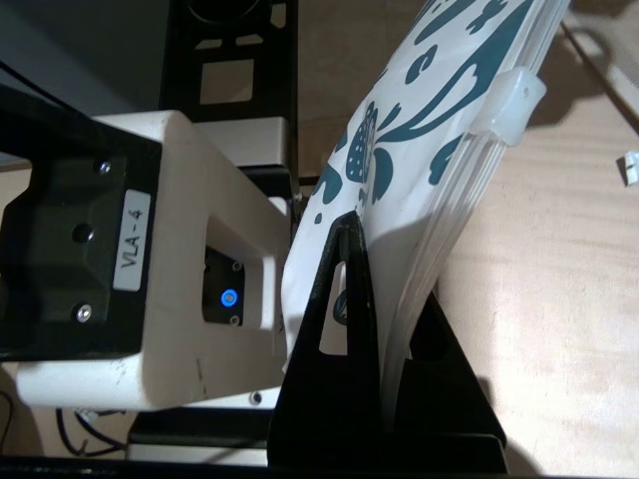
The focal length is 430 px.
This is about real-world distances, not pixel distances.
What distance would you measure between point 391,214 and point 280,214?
0.307 meters

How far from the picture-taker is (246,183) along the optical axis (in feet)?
0.983

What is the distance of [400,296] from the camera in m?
0.076

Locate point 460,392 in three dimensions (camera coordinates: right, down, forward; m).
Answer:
(0.023, 0.025, 0.070)

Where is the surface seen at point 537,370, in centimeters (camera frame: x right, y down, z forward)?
(12.8, 7.7, 24.9)

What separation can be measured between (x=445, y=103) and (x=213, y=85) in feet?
1.384

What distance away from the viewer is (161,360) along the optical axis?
180 mm

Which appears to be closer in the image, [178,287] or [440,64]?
[440,64]

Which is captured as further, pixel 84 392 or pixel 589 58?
pixel 589 58

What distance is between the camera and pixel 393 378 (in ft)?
0.235

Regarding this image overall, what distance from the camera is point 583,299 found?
251 millimetres

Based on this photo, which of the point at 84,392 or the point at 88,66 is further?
the point at 88,66

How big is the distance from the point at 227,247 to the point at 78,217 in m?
0.159

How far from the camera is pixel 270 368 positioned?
0.341 m

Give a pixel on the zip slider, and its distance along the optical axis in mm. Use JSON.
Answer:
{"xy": [515, 107], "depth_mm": 67}

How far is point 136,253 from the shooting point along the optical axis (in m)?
0.171

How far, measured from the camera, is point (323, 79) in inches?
46.13
